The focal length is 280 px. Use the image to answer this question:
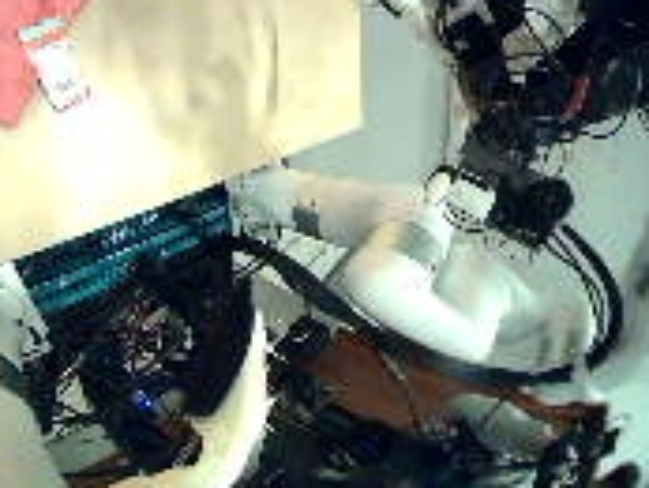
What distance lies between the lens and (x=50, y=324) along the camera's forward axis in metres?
0.275

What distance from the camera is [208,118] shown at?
1.034ft

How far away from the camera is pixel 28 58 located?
0.112 meters

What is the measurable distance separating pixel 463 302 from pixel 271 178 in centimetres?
31.1

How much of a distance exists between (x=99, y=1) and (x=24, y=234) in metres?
0.247

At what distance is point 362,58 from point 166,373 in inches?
47.12

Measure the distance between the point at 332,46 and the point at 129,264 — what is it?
54.3cm

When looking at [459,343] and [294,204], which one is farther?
[294,204]

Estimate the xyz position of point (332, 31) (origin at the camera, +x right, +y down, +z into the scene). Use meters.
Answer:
(0.033, -0.418, 0.471)

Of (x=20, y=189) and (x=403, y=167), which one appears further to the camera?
(x=403, y=167)

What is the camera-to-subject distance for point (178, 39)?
0.233 meters

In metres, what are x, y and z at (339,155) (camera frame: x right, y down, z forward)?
(0.076, -0.389, 1.256)

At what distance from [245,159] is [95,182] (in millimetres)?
219

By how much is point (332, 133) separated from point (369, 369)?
1270 mm

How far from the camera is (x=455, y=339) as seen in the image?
29.7 cm

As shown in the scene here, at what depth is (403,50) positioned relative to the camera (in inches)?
35.01

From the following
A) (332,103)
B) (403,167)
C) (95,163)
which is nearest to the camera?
(95,163)

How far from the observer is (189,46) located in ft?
0.817

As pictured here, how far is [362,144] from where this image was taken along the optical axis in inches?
46.36

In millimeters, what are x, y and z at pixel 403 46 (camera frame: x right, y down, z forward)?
(329, -692, 881)

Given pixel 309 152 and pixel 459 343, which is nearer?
pixel 459 343

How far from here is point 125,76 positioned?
206 mm

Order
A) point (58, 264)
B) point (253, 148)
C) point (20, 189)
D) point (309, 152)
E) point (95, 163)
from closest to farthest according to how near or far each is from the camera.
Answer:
point (20, 189) < point (95, 163) < point (58, 264) < point (253, 148) < point (309, 152)
